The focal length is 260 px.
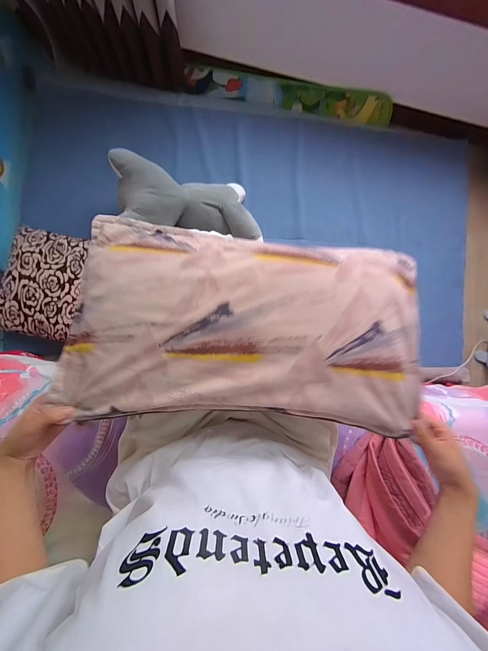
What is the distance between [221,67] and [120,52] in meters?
0.435

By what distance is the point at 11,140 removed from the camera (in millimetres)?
1119

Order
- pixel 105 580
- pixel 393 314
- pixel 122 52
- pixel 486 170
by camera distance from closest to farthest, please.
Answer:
pixel 105 580 → pixel 393 314 → pixel 122 52 → pixel 486 170

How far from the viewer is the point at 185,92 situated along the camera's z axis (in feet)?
4.042

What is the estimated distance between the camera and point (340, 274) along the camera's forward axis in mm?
452

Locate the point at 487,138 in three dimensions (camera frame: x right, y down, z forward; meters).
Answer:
(1.247, -0.959, 1.345)

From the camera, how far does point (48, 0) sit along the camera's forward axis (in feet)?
3.018

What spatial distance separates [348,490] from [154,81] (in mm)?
1667

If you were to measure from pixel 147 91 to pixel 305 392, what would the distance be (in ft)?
4.773

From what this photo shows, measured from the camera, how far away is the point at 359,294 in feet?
1.469

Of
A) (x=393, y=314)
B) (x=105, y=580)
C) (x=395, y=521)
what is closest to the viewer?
(x=105, y=580)

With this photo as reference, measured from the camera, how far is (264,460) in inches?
17.56

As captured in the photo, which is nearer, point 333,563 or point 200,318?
point 333,563

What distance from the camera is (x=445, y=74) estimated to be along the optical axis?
3.814 feet

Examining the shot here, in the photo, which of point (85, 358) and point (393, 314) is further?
point (393, 314)

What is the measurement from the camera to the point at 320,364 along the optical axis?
1.351ft

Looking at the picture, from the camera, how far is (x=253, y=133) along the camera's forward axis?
117.5cm

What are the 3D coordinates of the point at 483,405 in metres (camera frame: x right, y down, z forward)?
(0.760, 0.255, 0.833)

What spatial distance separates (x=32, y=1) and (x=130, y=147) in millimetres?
551

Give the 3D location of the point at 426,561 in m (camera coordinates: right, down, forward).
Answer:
(0.300, 0.387, 0.430)

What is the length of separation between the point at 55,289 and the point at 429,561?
3.991 feet

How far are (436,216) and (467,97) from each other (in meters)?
0.567
